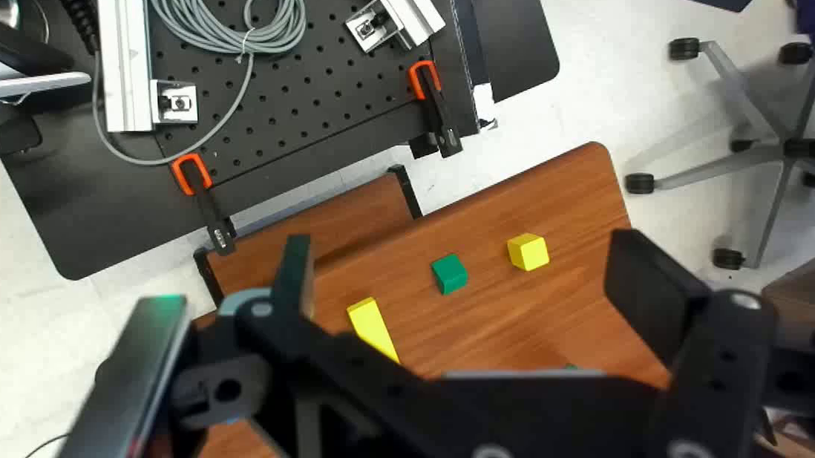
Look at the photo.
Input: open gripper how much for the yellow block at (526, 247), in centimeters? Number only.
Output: 3.9
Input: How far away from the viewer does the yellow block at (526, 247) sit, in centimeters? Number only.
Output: 57.7
